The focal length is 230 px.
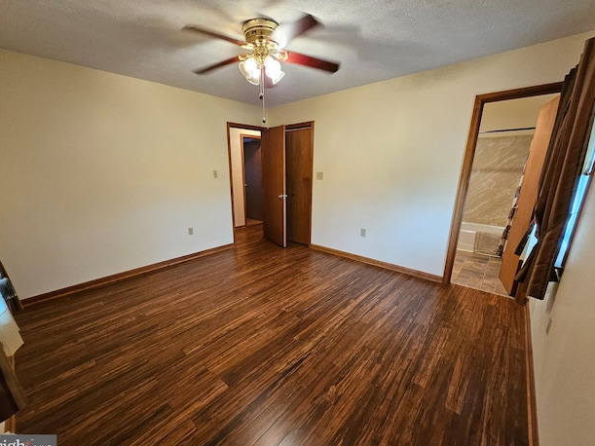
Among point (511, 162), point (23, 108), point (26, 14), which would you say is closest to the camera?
point (26, 14)

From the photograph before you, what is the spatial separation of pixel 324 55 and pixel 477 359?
8.97 feet

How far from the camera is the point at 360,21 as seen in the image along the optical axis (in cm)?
164

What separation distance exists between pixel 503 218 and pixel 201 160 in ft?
16.2

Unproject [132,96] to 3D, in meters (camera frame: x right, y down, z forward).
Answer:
(-1.90, -1.45, 2.66)

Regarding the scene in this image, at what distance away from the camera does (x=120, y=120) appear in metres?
2.61

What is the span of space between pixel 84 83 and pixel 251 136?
3080 mm

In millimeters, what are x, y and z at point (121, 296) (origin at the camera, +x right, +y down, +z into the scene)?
(-1884, 784, 2439)

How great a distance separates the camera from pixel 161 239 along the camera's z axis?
313 cm

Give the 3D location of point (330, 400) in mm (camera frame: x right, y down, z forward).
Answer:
(191, 1048, 1373)

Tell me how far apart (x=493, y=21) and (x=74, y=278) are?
4.35 meters

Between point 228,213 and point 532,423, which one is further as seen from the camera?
point 228,213

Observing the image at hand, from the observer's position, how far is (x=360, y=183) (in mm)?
3273

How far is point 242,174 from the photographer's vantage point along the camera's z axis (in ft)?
17.2

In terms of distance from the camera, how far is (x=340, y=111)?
129 inches

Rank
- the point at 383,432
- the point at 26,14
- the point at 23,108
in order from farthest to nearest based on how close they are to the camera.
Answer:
the point at 23,108 → the point at 26,14 → the point at 383,432

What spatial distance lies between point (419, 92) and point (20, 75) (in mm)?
3833

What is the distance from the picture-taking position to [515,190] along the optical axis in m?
3.85

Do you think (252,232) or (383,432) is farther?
(252,232)

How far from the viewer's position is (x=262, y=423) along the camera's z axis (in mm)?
1242

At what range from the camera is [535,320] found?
1834 millimetres

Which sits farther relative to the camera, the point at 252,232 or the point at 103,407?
the point at 252,232

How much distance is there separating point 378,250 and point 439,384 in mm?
1898
